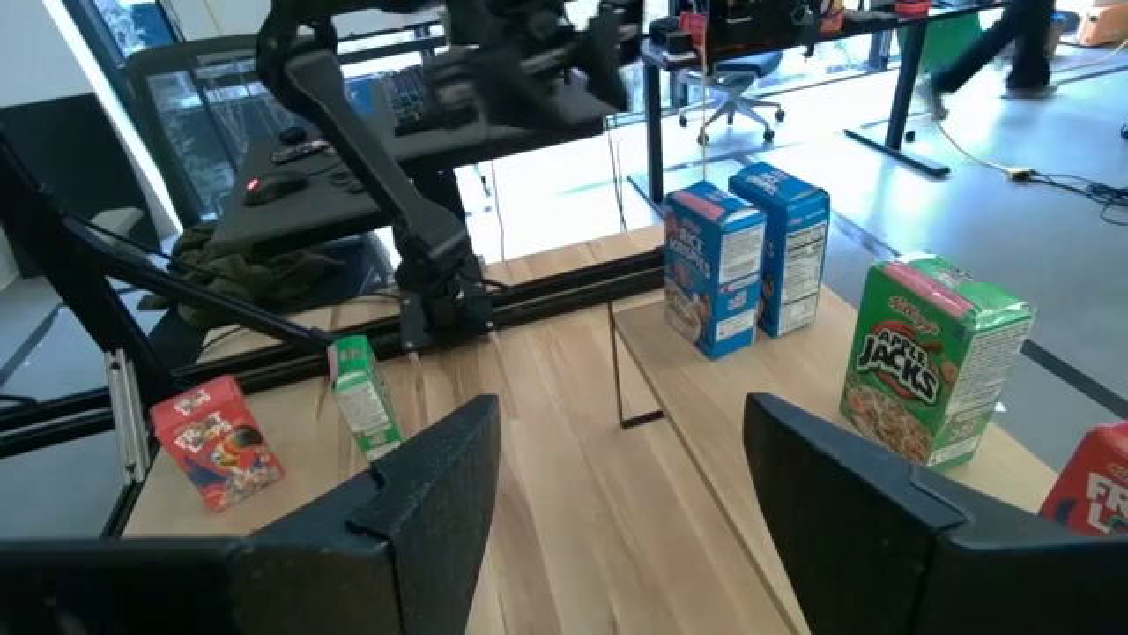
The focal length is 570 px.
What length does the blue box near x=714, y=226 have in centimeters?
13.5

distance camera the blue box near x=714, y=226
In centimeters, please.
40.3

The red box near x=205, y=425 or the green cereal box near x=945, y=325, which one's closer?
green cereal box

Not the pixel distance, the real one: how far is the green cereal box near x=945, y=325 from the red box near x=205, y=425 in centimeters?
60.9

